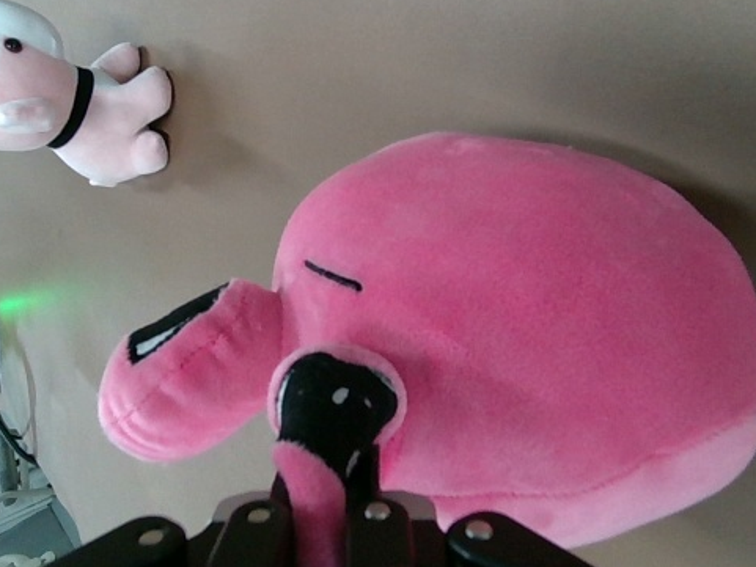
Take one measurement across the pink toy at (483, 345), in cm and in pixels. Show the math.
Real span: about 19.8 cm
Edge pixels: (121, 447), (745, 272)
Apparent span = sqrt((745 - 121)^2 + (447 - 272)^2) = 648 px
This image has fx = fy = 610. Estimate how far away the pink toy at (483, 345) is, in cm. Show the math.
Distance = focal length * real span / apparent span = 610 * 19.8 / 648 = 18.6 cm
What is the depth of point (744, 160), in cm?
24.4
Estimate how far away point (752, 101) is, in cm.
23.8
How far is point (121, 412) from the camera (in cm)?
16.3
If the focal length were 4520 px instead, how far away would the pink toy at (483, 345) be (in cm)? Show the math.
Distance = focal length * real span / apparent span = 4520 * 19.8 / 648 = 138.1 cm
